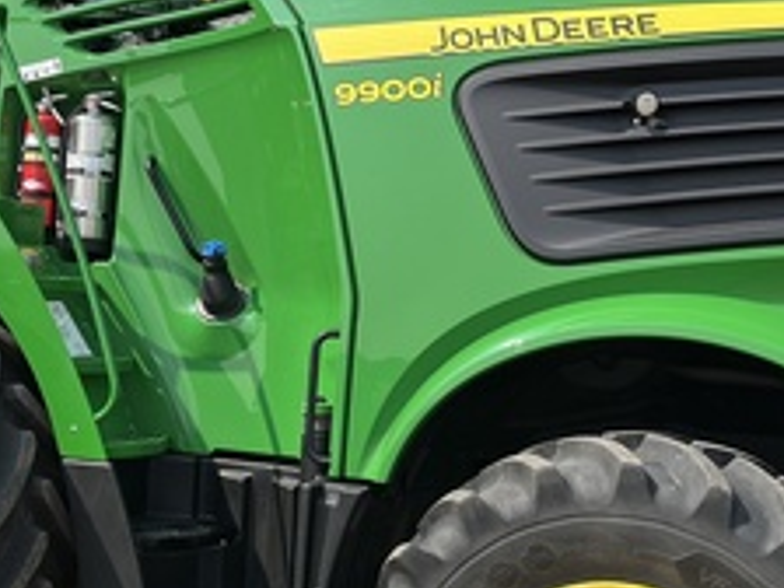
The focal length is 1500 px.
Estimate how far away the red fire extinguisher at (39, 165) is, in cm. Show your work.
Opposite edges: (50, 102), (45, 227)
True span ≈ 32.6 cm
Span in the image = √((50 − 45)² + (227 − 102)²) = 125 px
Depth = focal length × true span / span in the image = 1500 × 32.6 / 125 = 391.2 cm
